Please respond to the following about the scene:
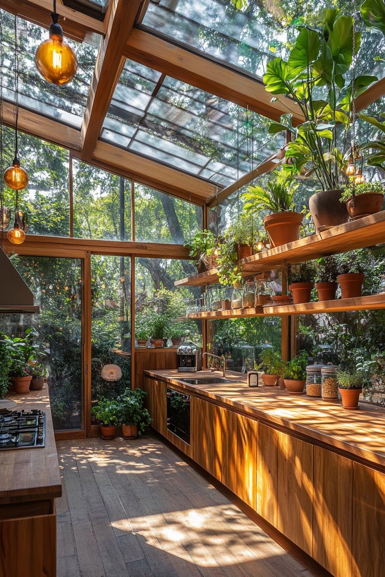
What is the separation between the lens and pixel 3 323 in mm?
5305

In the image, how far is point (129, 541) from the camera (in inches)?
114

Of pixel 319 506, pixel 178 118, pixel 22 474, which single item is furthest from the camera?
pixel 178 118

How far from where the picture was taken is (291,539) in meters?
2.51

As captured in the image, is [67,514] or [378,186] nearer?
[378,186]

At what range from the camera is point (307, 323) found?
12.3 feet

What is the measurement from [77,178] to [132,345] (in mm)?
2275

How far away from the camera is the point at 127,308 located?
589cm

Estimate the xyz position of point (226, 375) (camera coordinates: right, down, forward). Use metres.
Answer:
(0.38, 0.97, 5.03)

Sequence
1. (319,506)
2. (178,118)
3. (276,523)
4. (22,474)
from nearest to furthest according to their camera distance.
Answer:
(22,474), (319,506), (276,523), (178,118)

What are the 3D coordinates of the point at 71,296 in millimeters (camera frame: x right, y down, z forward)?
(-1537, 101, 5688)

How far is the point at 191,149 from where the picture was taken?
5.12 meters

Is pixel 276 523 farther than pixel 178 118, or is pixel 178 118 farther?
pixel 178 118

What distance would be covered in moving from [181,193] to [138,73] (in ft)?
6.74

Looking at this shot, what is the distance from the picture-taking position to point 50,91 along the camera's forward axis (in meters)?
4.91

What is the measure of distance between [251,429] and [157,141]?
353 cm

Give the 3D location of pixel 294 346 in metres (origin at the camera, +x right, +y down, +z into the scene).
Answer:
(0.89, 0.51, 3.92)

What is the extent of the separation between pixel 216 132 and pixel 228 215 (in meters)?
1.10

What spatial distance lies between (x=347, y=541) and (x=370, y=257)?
1700 millimetres

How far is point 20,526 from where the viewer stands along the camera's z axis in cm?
164

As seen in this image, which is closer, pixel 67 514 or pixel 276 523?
pixel 276 523

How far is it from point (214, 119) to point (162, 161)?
1296 millimetres

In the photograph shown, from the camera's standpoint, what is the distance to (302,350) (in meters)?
3.79
